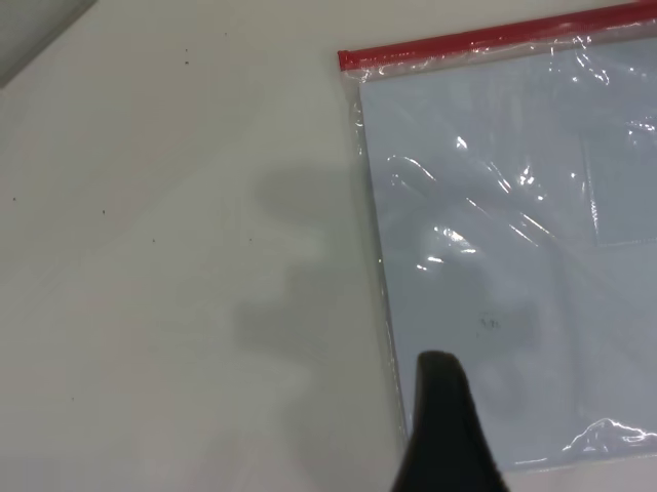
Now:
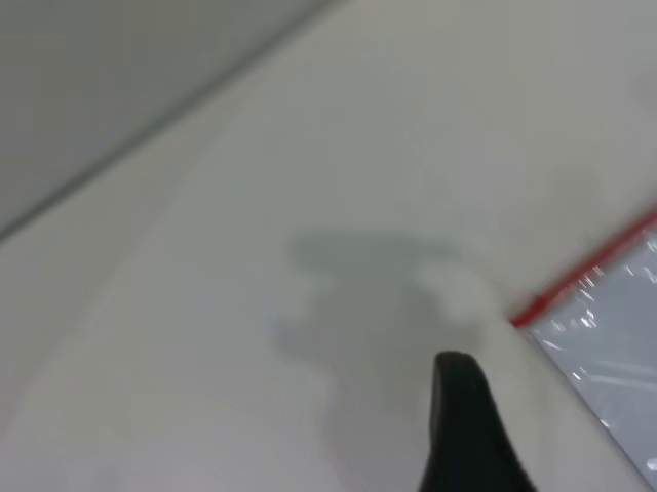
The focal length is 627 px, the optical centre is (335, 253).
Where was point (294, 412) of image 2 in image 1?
out of view
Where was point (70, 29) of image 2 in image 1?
out of view
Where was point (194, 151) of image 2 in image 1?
out of view
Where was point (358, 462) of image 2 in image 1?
out of view
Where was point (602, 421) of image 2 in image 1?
out of view
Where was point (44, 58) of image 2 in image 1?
out of view
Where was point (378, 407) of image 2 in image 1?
out of view
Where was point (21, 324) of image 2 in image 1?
out of view
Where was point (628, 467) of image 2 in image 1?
out of view
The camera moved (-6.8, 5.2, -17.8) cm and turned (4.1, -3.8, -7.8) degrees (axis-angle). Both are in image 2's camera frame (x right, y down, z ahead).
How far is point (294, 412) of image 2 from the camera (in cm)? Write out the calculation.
Match in image 1: out of view, so can't triangulate
Depth ~ 53.2 cm
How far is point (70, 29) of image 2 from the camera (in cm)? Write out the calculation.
Match in image 1: out of view, so can't triangulate
Depth ~ 42.5 cm
